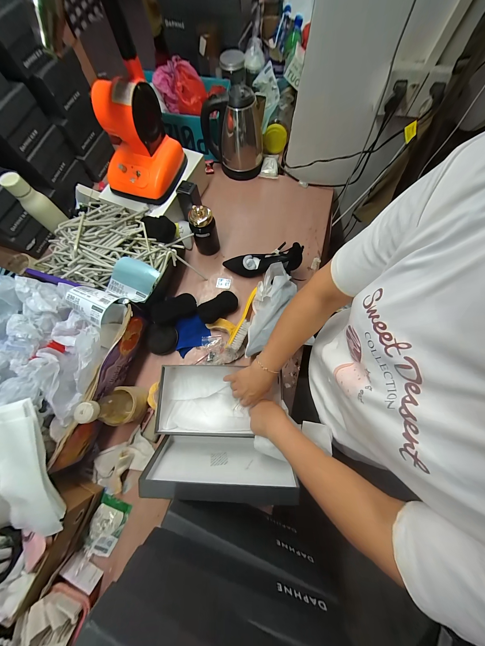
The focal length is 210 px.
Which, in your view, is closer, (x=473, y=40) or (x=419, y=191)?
(x=419, y=191)

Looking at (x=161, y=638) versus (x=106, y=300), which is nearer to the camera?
(x=161, y=638)

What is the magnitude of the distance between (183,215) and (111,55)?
1.201ft

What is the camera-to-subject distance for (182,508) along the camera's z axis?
38.7 cm

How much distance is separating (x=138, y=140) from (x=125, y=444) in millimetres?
793

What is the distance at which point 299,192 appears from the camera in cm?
81.8

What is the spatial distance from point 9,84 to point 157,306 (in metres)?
0.666

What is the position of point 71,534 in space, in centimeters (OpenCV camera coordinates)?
(-37.9, 46.9, 47.4)

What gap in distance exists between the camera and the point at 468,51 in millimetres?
459

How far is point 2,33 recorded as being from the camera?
0.482m

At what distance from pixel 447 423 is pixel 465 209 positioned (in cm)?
18.0

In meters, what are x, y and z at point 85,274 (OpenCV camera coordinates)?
(-0.403, -0.125, 0.548)

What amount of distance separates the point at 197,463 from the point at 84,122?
3.523 ft

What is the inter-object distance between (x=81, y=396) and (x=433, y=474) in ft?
1.926

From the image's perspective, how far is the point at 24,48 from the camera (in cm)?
50.7

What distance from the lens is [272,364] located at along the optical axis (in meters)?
0.435

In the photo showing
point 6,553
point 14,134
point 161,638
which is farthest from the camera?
point 14,134

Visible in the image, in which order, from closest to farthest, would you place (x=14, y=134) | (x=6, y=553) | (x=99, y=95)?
1. (x=6, y=553)
2. (x=99, y=95)
3. (x=14, y=134)

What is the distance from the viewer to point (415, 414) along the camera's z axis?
20.2 centimetres

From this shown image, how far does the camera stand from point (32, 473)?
1.301 feet

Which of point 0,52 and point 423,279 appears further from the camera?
point 0,52

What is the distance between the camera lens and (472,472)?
0.535ft

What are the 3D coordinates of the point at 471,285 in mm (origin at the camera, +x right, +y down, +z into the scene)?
(182, -30, 170)
